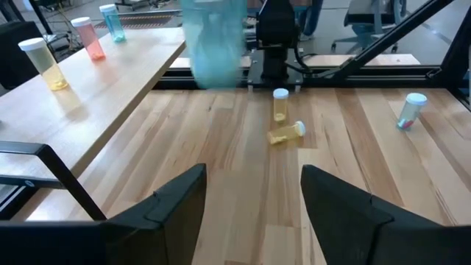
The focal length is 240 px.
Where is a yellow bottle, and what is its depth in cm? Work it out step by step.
Location: (287, 132)
Edges: (268, 140), (305, 126)
Size in the image = √((305 - 268)² + (140 - 126)²) = 40 px
Real size ≈ 6.6 cm
Depth = focal length × real size / size in the image = 240 × 6.6 / 40 = 39.6 cm
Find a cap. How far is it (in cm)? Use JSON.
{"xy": [34, 43], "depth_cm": 28.2}
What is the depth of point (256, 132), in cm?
43.3
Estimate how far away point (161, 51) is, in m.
0.386
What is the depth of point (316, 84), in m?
0.528
